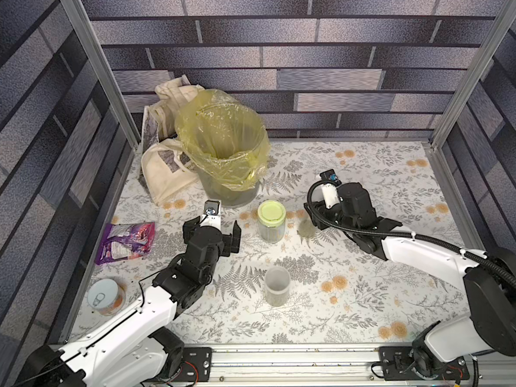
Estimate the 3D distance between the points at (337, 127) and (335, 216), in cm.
55.8
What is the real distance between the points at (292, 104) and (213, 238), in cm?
67.4
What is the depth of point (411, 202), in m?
1.058
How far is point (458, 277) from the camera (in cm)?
48.9
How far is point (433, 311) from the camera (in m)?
0.837
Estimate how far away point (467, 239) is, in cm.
98.3
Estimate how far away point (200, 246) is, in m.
0.607
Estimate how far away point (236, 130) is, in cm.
101.1
